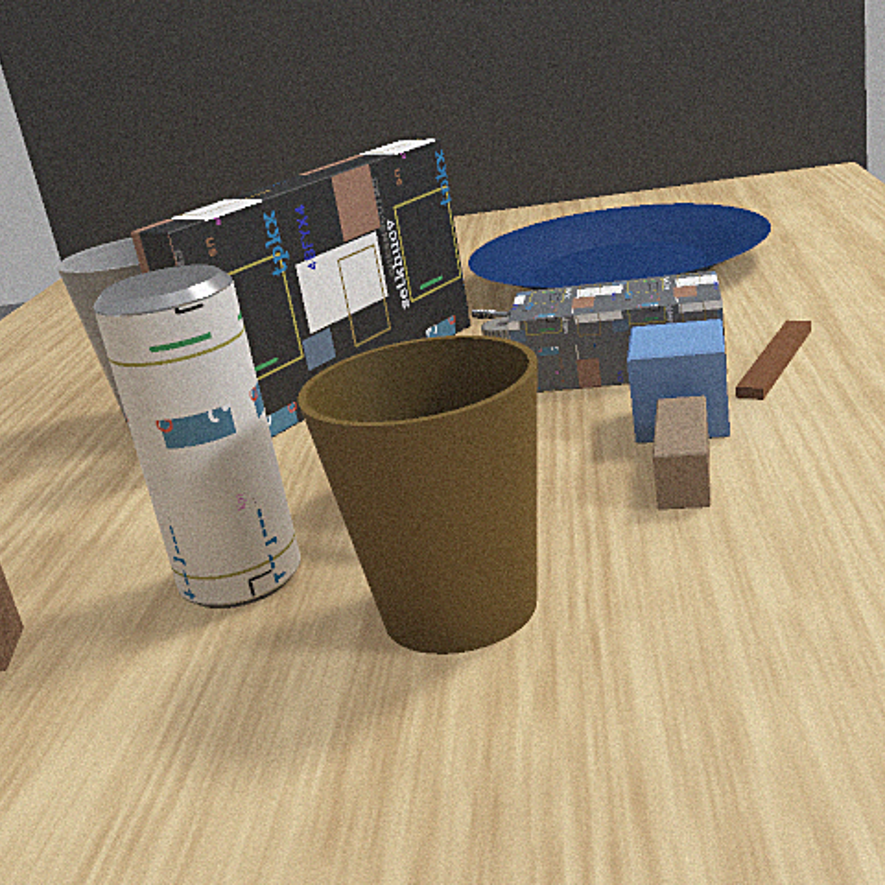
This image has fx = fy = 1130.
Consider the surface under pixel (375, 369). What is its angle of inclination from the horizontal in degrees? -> 82
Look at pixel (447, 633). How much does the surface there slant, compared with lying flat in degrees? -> 82
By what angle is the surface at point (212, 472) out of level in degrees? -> 90
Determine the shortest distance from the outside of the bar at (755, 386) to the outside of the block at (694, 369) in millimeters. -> 6
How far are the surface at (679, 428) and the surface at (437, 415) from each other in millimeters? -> 170
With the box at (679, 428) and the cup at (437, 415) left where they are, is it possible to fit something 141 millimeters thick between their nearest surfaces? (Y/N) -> N
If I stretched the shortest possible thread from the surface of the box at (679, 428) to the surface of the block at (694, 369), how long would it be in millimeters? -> 7
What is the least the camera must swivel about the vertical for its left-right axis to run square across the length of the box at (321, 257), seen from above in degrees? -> 42
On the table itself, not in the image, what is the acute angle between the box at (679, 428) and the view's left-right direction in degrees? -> 78
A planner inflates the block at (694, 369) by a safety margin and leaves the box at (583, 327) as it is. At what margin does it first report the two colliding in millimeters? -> 36
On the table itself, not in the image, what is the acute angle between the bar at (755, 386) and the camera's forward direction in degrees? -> 34
